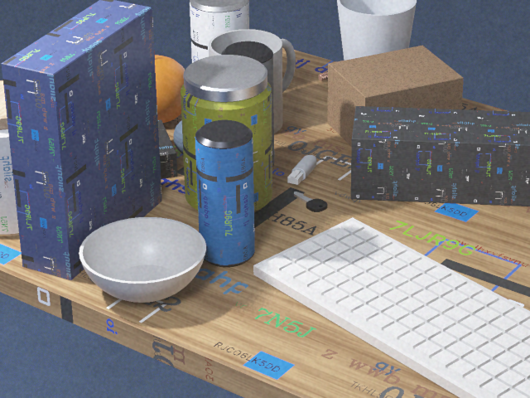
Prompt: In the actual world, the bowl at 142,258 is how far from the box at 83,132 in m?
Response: 0.14 m

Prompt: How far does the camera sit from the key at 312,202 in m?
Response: 1.60 m

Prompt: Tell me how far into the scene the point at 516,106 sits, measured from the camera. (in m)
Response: 3.41 m

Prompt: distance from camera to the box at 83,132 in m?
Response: 1.44 m

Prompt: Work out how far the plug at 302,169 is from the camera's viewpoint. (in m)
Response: 1.64 m

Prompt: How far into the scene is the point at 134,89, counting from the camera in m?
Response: 1.51 m

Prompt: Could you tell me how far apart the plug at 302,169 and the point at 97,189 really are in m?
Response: 0.25 m

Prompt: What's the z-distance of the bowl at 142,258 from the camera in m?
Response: 1.50 m

